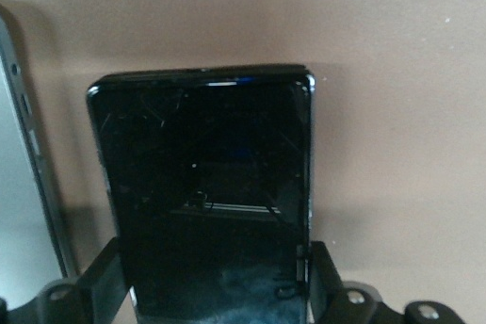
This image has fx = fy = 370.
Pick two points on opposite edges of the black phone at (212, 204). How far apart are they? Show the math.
True span ~ 6.9 cm
Endpoints: (113, 209), (310, 201)
Span in pixels = sqrt((310 - 113)**2 + (209 - 201)**2) = 197 px
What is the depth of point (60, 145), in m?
0.127
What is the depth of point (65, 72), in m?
0.117
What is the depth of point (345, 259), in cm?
15.1
